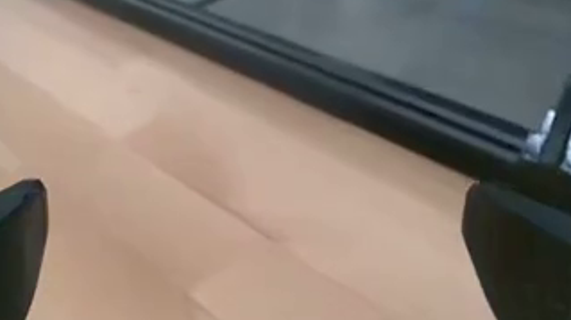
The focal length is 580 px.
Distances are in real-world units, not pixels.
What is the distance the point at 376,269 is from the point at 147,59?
225 mm

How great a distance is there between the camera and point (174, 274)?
0.25 m

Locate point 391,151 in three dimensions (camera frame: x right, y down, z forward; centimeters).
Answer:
(5.5, -0.5, 32.3)

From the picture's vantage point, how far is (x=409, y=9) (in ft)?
7.51

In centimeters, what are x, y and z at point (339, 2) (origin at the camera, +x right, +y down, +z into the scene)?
(20.9, -63.2, 233.3)

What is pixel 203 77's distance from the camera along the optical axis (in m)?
0.38

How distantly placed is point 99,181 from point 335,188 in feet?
0.40

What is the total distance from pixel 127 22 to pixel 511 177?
295 millimetres

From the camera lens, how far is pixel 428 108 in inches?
12.82

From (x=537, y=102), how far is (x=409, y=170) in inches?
64.89

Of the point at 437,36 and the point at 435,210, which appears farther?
the point at 437,36

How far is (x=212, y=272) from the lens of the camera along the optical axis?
25.5 cm

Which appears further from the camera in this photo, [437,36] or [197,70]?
[437,36]

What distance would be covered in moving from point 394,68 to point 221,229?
1740mm

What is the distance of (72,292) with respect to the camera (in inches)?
9.58

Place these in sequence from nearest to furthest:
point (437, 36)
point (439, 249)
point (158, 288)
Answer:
point (158, 288) → point (439, 249) → point (437, 36)

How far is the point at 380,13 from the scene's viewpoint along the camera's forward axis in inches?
89.08

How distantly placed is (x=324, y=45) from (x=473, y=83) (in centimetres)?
50.2

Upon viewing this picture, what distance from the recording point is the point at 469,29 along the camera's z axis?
7.083 feet

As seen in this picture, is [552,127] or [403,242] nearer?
[403,242]

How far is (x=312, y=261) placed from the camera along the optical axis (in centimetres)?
26.1

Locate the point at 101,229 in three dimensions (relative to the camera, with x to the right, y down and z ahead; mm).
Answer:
(-89, 34, 272)

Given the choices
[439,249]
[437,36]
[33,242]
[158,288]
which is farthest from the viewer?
[437,36]
